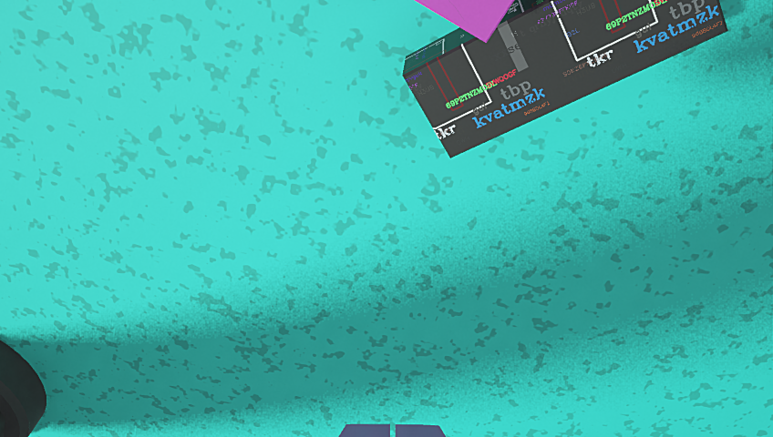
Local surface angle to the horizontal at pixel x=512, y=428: 0 deg
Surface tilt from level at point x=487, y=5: 0 deg
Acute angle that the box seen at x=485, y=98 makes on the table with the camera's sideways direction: 30 deg
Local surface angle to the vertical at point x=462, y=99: 90 deg
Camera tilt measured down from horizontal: 56 deg
